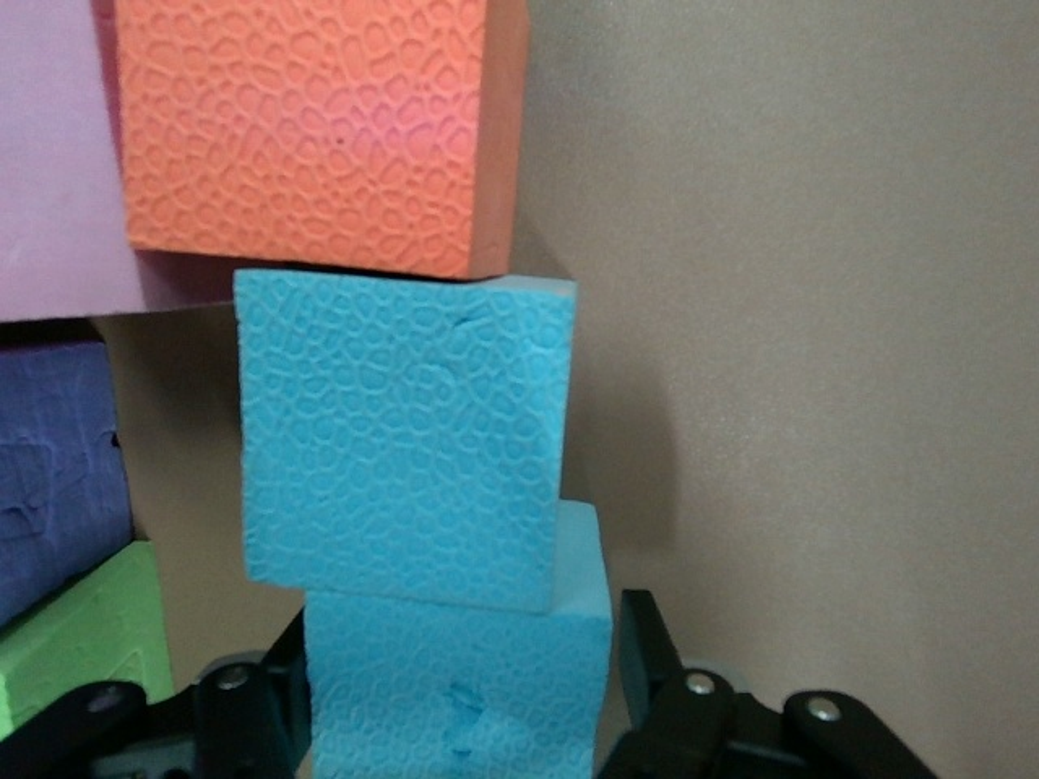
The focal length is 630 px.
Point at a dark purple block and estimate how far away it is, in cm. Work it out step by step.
Position in the image: (51, 471)
Edges: (67, 340), (67, 581)
Apparent size = 581 - 340 = 241 px
True size ≈ 6.2 cm
Depth = focal length × true size / apparent size = 630 × 6.2 / 241 = 16.2 cm
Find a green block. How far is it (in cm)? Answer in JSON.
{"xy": [81, 649], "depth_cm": 15.7}
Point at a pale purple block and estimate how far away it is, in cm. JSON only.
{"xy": [51, 161], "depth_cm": 10.6}
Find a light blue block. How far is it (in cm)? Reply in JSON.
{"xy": [463, 690], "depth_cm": 12.3}
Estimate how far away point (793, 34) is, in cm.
14.6
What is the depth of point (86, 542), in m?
0.167
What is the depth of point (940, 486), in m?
0.164
